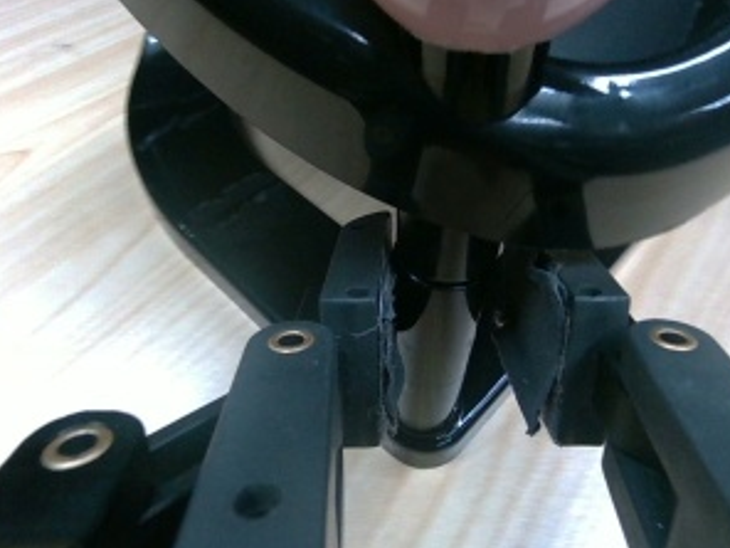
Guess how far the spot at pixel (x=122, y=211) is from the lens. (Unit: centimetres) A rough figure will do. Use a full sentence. Seen from the camera, the spot at pixel (x=122, y=211) lies at a depth of 20 cm.
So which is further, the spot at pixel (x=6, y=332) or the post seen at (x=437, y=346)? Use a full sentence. Comparing the spot at pixel (x=6, y=332) with the post seen at (x=437, y=346), the object at greater depth is the spot at pixel (x=6, y=332).
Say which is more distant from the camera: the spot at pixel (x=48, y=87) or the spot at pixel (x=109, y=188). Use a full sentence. Of the spot at pixel (x=48, y=87) and the spot at pixel (x=109, y=188), the more distant from the viewpoint is the spot at pixel (x=48, y=87).
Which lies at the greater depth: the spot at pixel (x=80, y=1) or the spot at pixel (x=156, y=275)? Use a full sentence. Of the spot at pixel (x=80, y=1) and the spot at pixel (x=156, y=275), the one sitting further away is the spot at pixel (x=80, y=1).
